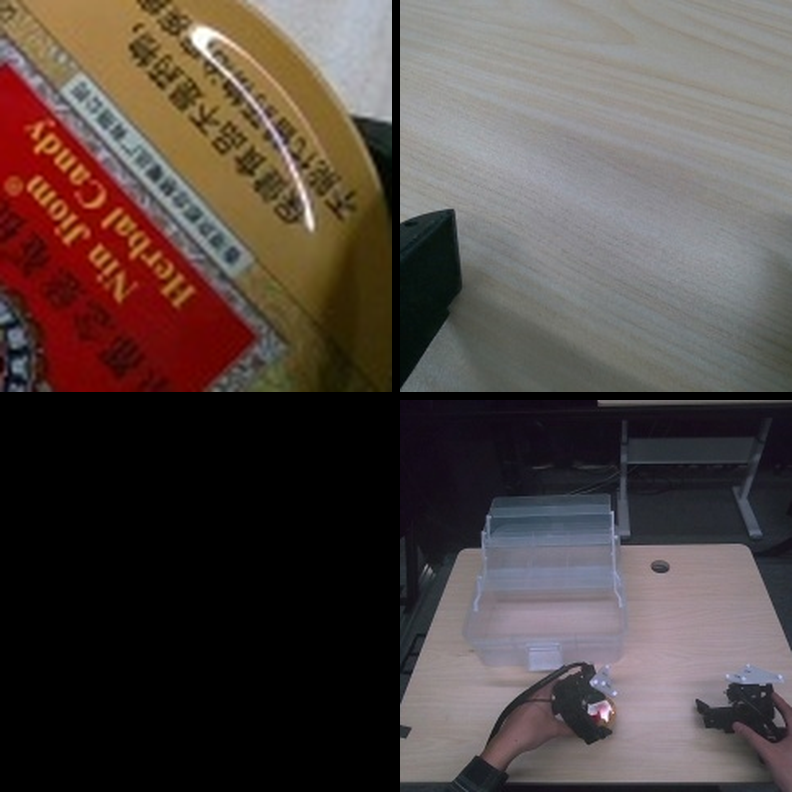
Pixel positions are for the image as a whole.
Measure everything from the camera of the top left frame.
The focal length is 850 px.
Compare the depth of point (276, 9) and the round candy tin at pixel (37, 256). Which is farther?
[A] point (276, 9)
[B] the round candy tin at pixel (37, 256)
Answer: [A] point (276, 9)
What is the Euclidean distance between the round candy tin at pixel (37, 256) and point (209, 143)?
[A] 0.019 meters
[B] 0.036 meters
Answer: [A] 0.019 meters
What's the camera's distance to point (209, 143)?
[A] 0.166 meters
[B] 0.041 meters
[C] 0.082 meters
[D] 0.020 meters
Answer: [C] 0.082 meters
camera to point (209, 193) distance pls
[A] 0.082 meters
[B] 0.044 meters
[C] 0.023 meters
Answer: [A] 0.082 meters
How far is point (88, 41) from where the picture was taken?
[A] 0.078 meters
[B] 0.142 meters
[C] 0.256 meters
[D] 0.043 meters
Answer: [A] 0.078 meters
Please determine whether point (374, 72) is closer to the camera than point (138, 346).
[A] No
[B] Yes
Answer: [A] No
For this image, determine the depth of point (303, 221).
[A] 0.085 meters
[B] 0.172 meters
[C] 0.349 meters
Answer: [A] 0.085 meters
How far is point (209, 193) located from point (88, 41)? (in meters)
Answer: 0.018 meters
